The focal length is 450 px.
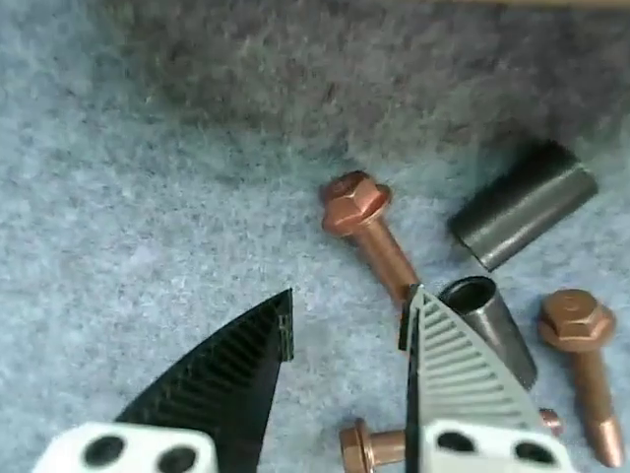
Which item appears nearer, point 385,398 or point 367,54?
point 367,54

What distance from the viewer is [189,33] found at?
10.0 cm

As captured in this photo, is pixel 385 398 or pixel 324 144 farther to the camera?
pixel 385 398

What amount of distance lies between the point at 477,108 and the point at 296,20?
4.7 cm

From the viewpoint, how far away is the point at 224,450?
75 mm

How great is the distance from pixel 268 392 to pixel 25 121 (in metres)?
0.09

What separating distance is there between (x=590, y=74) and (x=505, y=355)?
75mm

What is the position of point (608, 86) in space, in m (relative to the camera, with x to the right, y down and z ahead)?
(0.071, -0.034, 0.106)

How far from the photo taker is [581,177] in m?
0.10

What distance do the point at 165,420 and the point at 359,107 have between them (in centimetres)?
7.8

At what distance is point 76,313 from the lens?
0.13 m

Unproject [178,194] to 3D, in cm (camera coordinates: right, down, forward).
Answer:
(-3.4, -1.0, 11.6)

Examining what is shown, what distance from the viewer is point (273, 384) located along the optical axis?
11.0 cm

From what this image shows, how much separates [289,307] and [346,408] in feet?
0.17

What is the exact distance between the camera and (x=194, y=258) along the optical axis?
4.89 inches

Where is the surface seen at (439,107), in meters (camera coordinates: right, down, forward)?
(0.031, -0.030, 0.107)

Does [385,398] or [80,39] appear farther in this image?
[385,398]

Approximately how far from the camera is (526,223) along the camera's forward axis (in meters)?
0.11

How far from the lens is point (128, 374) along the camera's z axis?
0.14m

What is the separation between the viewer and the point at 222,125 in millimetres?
108
